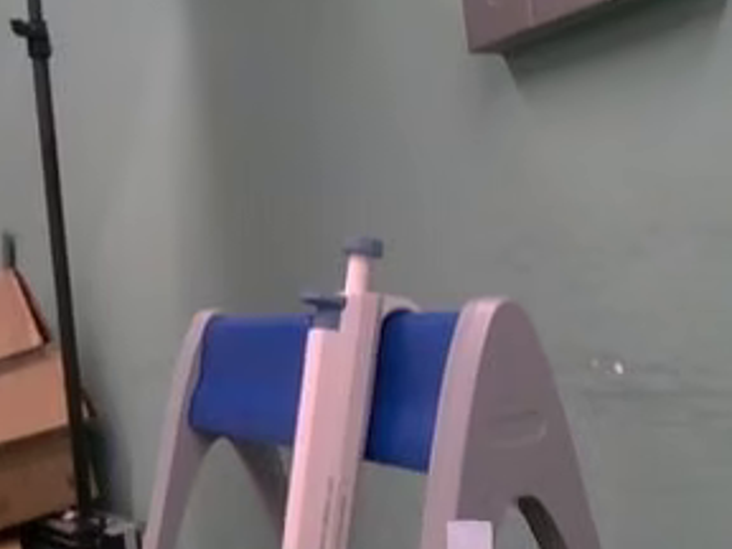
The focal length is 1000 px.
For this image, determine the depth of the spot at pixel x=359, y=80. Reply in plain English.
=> It's 111.4 centimetres away.
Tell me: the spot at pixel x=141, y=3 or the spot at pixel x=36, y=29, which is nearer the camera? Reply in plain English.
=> The spot at pixel x=36, y=29.
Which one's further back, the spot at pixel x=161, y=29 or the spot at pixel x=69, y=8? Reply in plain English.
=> Farther: the spot at pixel x=69, y=8
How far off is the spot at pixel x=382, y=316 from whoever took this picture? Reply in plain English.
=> Somewhere near 45.0 centimetres.
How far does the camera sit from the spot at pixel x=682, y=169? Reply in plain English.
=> That's 76.3 centimetres.
